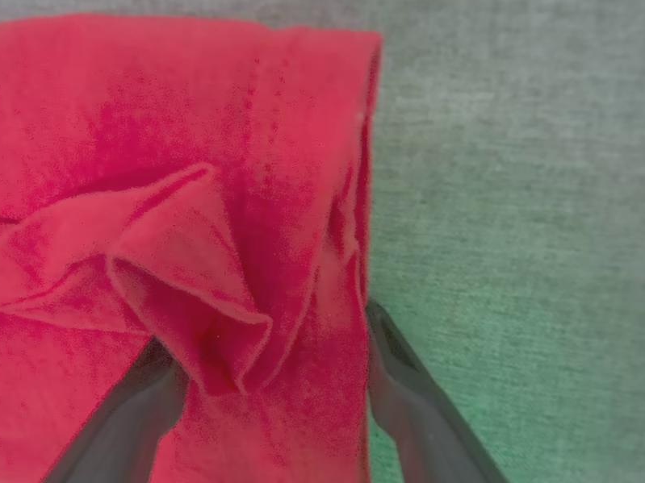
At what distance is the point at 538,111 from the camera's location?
3.45 inches

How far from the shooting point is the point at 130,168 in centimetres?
8.2

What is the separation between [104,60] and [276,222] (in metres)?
0.05

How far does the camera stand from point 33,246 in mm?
84

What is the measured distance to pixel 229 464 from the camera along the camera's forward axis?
0.10 m

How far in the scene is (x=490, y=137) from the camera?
0.291 feet

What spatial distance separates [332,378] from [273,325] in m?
0.02

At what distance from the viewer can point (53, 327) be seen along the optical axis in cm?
9.2

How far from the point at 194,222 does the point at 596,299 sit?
86 mm

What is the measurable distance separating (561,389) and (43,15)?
0.15 m

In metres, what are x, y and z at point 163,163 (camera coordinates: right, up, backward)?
(-0.034, 0.017, -0.082)

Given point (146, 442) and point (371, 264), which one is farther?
point (371, 264)

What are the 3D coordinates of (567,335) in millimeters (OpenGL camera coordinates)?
(53, -20, -93)

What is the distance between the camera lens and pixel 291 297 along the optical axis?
0.09 m

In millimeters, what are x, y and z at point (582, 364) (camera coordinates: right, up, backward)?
(56, -27, -94)

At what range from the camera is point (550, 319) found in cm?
9.3

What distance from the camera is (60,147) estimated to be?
0.269ft

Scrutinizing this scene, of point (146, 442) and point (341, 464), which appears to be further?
point (341, 464)

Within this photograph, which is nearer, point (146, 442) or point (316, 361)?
point (146, 442)

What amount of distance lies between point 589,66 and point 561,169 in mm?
21

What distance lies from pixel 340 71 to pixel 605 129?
5.5 centimetres
